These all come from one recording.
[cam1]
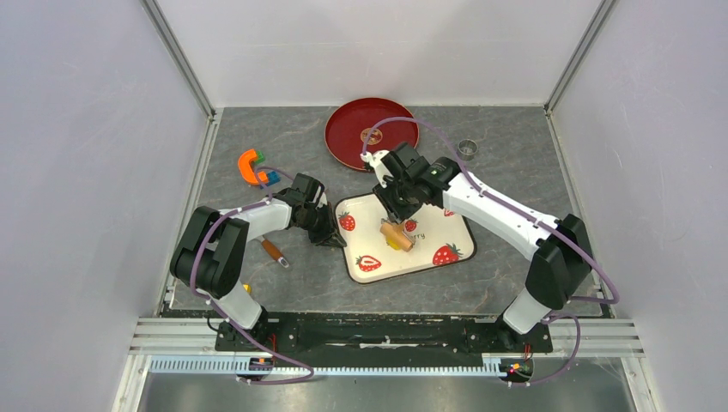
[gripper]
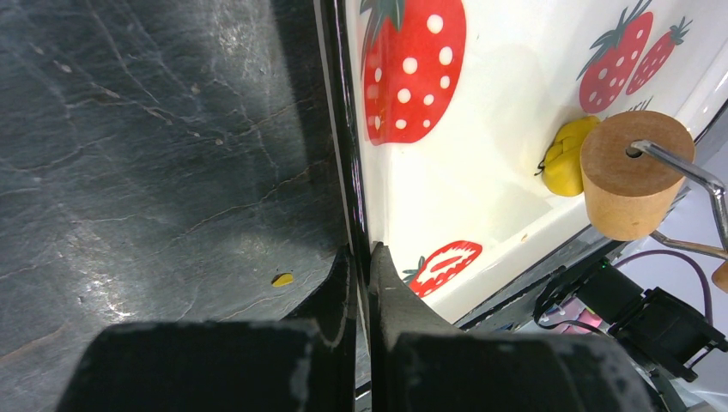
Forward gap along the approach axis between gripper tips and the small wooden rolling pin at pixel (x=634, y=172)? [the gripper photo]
3.0 cm
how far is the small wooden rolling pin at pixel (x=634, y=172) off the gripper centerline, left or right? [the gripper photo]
11.4 cm right
